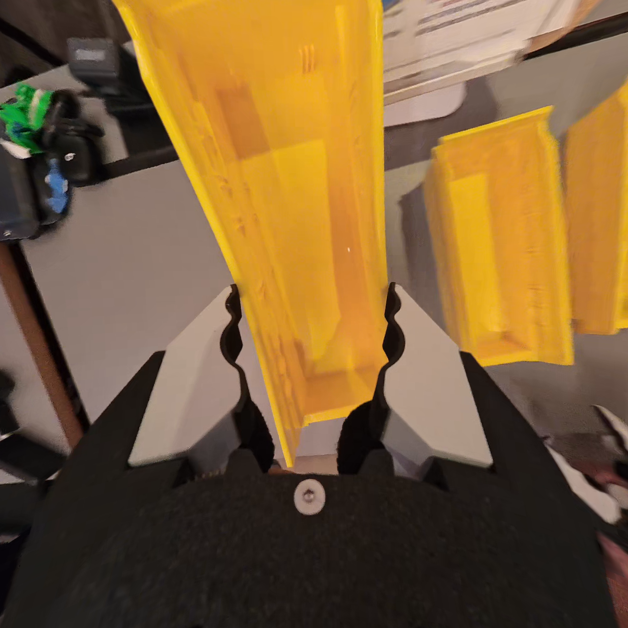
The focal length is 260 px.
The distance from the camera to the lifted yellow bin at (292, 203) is 9.2 inches.
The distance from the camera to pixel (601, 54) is 13.7 inches.
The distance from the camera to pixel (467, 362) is 3.4 inches.
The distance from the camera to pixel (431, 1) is 8.8 inches.
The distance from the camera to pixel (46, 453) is 21.6 inches.
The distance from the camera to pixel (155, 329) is 19.9 inches.
